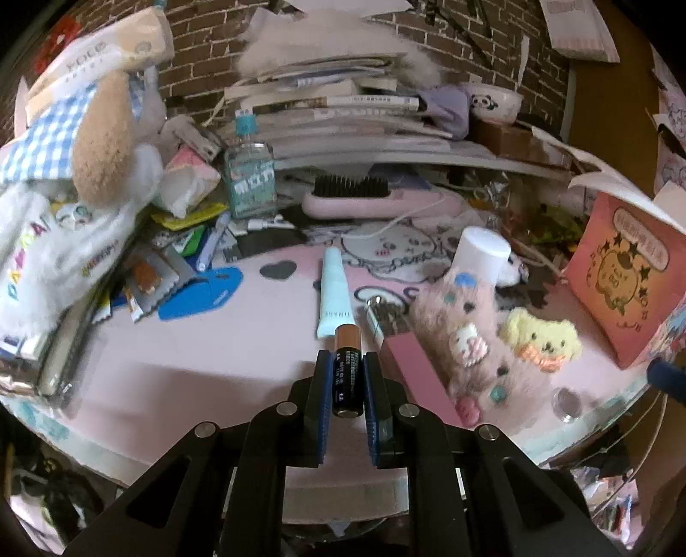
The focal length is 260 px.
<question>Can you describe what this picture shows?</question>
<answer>A black gripper holds a small black-and-copper cylinder over a cluttered pink tabletop with a light blue tube, a hairbrush, plush toys, a bottle and stacks of papers.</answer>
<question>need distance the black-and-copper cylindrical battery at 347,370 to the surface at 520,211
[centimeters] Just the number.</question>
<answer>40.1</answer>
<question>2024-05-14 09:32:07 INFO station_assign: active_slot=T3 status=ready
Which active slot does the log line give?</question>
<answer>T3</answer>
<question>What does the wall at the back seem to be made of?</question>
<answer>It seems to be made of brick, or a covering printed to look like brick.</answer>
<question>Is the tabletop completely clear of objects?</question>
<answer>No, it's cluttered.</answer>
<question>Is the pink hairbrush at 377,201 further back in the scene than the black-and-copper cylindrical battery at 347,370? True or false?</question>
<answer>True</answer>
